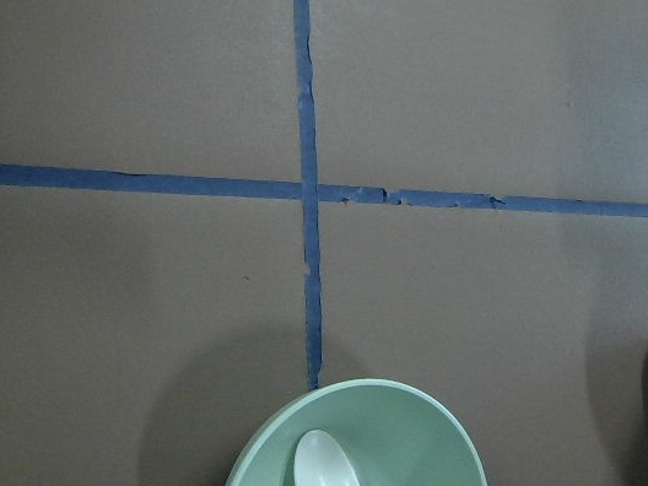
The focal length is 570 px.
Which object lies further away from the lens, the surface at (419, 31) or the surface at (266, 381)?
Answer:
surface at (419, 31)
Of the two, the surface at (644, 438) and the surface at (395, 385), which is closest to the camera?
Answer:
surface at (395, 385)
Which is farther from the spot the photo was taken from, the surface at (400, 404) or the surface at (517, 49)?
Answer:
surface at (517, 49)
